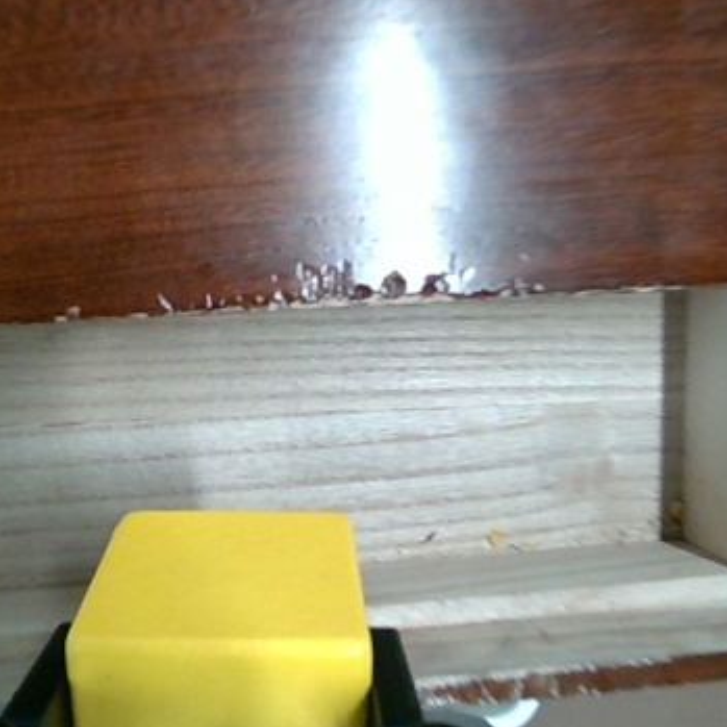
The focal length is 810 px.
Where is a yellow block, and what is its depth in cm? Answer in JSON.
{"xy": [219, 640], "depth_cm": 13.5}
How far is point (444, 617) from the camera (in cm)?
25.7
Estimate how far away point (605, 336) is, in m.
0.297
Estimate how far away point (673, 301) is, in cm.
29.9
